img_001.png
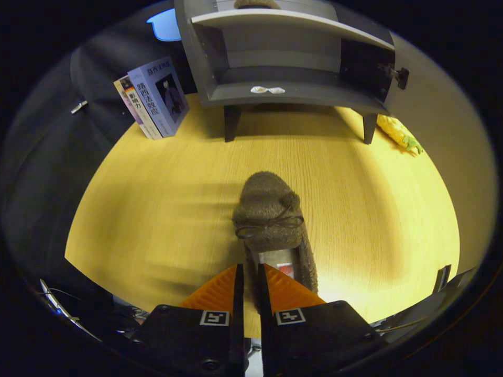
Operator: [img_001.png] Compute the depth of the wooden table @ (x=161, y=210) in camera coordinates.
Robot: 27.6 cm.
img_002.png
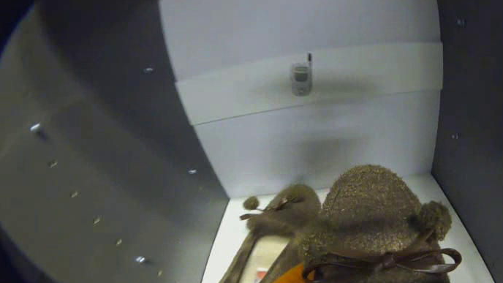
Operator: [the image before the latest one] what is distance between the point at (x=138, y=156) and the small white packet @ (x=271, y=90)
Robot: 35.0 cm.
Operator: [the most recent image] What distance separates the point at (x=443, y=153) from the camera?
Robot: 24.5 cm.
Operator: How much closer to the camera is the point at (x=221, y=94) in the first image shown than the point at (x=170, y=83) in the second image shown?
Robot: 5.5 cm.
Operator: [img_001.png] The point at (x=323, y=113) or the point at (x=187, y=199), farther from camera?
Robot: The point at (x=323, y=113).
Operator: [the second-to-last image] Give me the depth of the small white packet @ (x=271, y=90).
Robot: 24.7 cm.
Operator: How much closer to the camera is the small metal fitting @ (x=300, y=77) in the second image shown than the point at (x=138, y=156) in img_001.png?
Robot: 8.5 cm.
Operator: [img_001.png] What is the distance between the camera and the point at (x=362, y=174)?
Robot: 29.3 cm.
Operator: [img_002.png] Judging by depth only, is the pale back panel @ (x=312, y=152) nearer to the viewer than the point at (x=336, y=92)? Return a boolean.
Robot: False
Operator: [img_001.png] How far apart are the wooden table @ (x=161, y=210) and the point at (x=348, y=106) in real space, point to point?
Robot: 38.9 cm.
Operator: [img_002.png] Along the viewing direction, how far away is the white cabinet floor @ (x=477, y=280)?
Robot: 12.3 cm.
